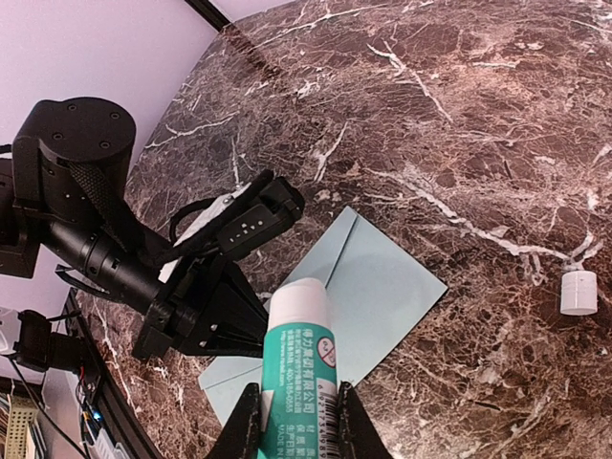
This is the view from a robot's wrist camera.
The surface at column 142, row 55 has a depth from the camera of 0.600 m.
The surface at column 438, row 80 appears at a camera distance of 0.269 m.
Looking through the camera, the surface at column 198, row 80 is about 0.591 m away.
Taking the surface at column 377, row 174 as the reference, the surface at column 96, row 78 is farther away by 0.275 m.
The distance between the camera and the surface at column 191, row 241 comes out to 0.184 m.
